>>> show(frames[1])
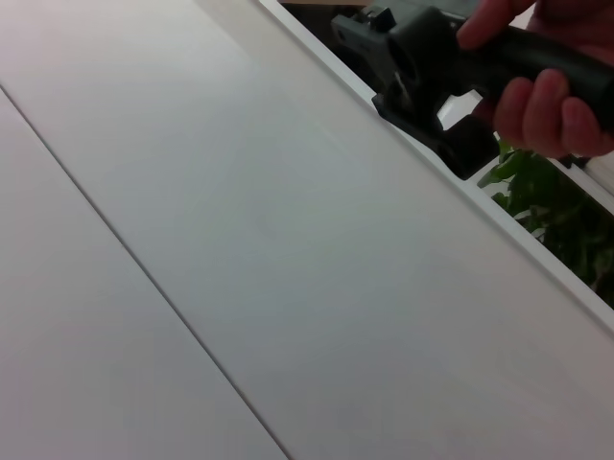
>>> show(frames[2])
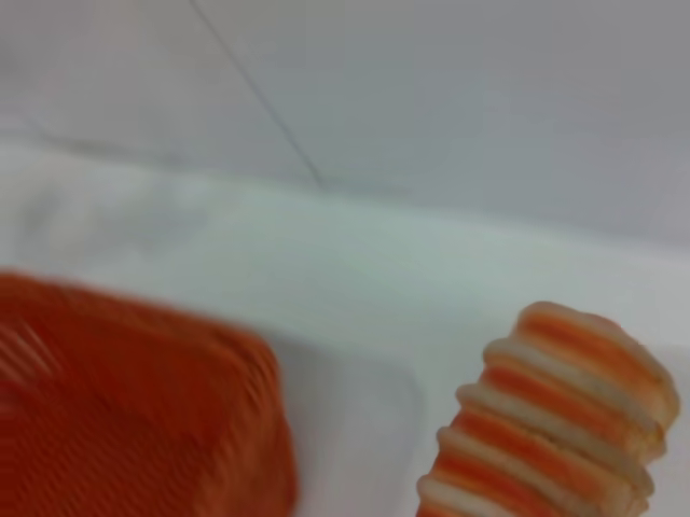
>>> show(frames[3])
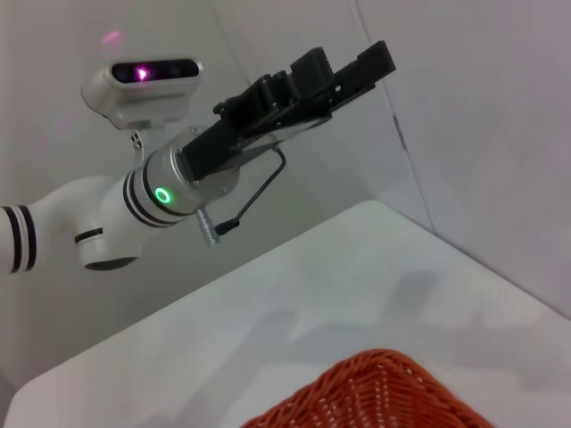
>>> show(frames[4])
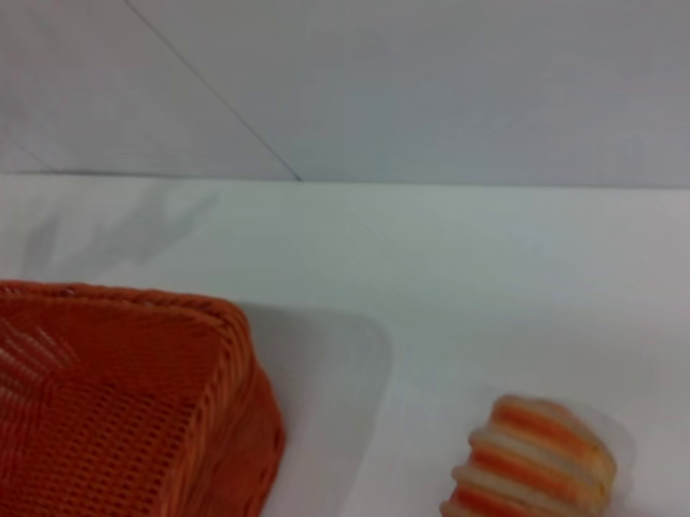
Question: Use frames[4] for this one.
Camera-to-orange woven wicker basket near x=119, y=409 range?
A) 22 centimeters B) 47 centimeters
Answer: B)

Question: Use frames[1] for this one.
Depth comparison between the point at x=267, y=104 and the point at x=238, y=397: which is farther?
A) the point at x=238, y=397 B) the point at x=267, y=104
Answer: B)

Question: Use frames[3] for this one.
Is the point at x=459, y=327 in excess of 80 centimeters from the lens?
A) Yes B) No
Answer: B)

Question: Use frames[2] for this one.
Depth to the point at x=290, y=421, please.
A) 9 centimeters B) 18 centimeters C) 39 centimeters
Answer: C)

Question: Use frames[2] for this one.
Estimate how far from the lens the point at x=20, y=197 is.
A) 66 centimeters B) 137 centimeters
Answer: A)

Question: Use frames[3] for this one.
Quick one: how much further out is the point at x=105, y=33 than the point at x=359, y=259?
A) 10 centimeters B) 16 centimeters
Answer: B)

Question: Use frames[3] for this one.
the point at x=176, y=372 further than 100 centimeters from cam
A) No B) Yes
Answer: A)

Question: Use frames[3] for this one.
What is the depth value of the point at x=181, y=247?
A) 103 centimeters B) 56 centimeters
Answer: A)

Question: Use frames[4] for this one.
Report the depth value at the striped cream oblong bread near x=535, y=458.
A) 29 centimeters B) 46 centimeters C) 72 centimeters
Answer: A)

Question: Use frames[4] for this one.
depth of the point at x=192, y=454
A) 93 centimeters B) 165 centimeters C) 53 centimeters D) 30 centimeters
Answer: D)

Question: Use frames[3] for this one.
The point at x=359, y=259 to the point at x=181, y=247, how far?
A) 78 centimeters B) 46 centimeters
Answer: B)

